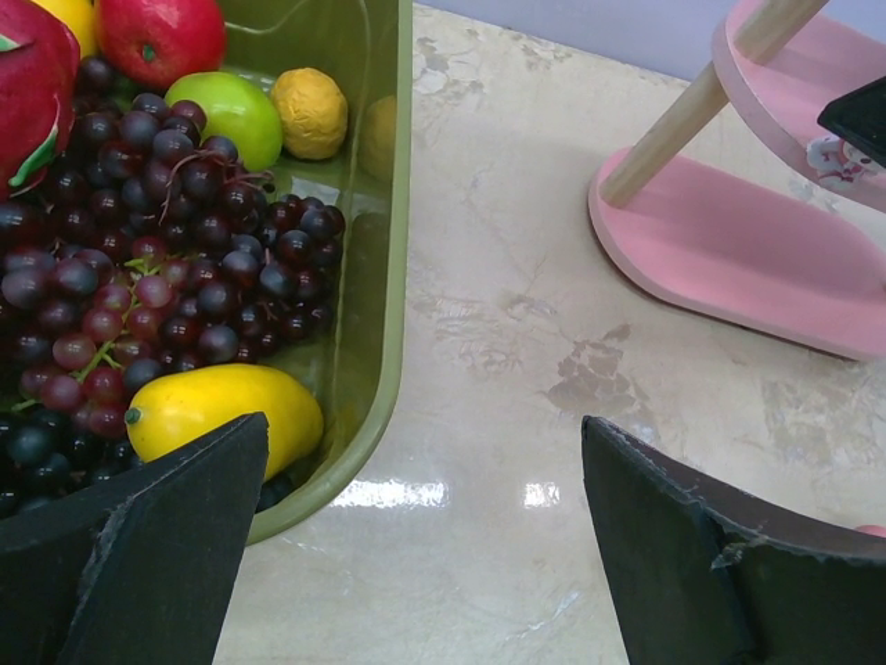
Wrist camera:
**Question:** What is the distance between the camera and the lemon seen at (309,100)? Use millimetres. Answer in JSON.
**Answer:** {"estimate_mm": 372}

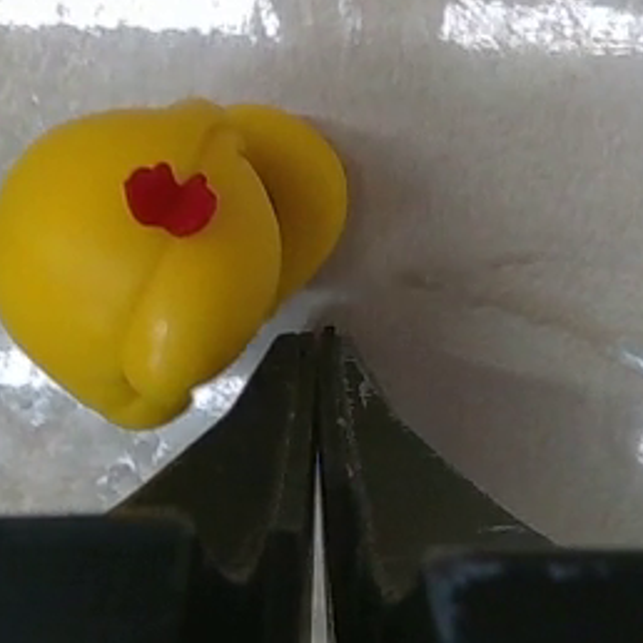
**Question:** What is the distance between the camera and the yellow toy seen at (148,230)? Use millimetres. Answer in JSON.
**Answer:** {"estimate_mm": 101}

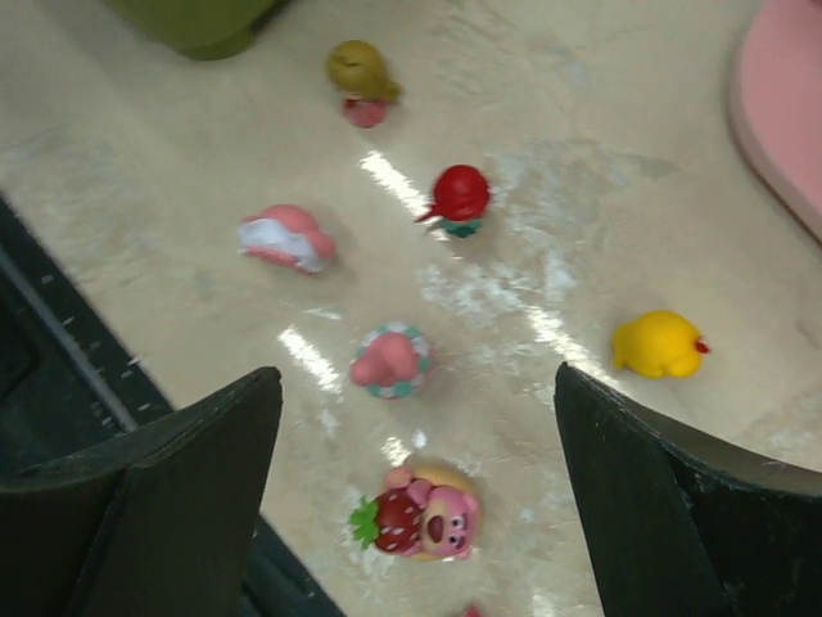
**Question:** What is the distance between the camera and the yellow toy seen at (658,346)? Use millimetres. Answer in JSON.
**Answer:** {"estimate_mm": 249}

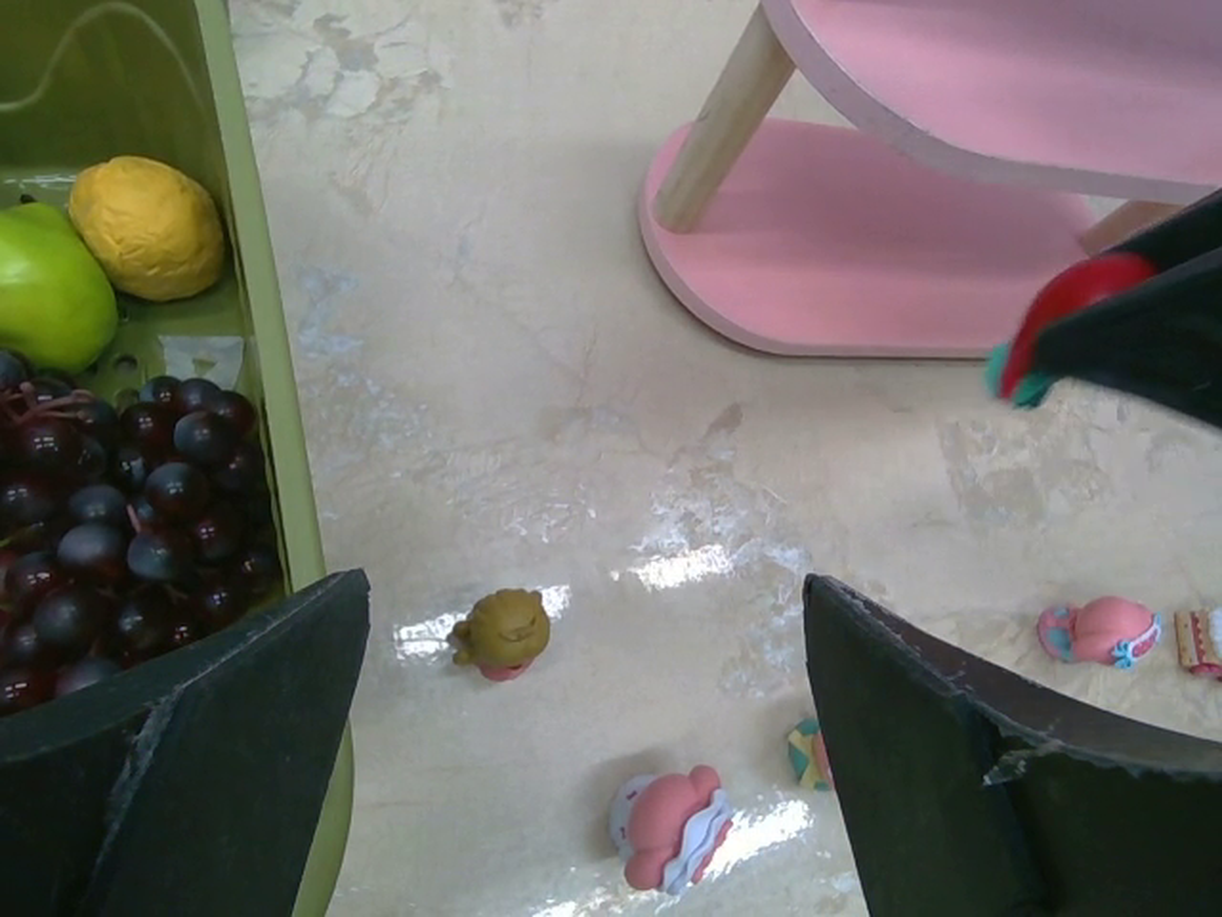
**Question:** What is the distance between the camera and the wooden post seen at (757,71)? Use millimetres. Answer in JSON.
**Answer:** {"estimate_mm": 349}

